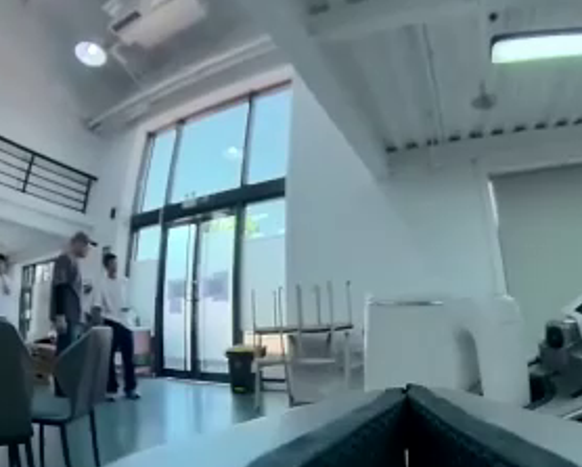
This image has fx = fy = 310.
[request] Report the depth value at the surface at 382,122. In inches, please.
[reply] 118.7 inches
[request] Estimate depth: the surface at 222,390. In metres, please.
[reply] 3.754 metres
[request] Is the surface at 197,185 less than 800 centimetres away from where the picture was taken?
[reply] yep
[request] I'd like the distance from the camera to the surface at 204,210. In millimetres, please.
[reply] 4910 millimetres
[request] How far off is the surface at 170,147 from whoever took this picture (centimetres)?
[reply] 590.6 centimetres
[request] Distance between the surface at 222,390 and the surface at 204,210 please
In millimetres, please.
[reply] 2527 millimetres
